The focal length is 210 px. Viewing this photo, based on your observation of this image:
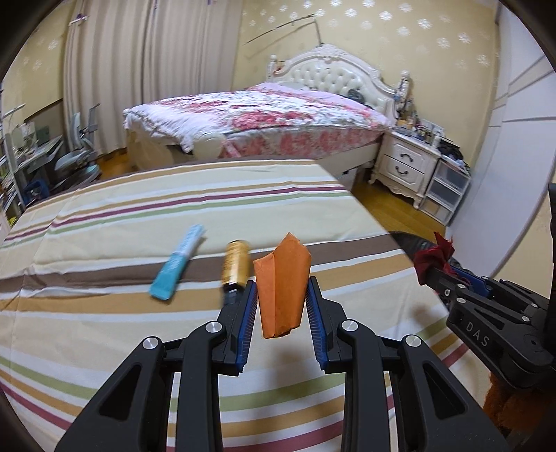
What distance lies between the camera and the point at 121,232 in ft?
0.740

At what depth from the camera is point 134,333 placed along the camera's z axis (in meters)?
0.137

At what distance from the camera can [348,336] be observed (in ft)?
0.235

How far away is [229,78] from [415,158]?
2.829m

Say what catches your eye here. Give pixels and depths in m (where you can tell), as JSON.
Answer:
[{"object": "gold thread spool", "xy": [236, 266]}, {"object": "blue wrapper", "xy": [179, 266], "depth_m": 0.191}, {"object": "folded orange paper", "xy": [283, 303], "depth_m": 0.107}, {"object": "striped sheet", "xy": [139, 209], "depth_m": 0.267}, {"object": "floral cover", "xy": [264, 115], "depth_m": 0.783}]

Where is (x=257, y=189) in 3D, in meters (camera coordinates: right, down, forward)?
(-0.037, -0.069, 0.326)

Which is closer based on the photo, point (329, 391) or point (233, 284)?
point (329, 391)

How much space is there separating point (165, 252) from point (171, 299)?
63 millimetres

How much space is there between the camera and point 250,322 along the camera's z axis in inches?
3.56

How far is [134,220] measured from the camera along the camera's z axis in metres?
0.246

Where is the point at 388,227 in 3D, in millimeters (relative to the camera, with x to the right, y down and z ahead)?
(769, -43, 1392)

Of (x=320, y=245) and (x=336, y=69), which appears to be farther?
(x=336, y=69)

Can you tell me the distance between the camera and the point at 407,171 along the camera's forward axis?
1.564 meters

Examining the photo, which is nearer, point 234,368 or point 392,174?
point 234,368

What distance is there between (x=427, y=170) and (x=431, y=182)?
119 millimetres

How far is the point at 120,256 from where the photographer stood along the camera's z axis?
0.648ft

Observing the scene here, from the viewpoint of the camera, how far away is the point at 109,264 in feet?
0.604

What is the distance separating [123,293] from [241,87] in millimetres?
3582
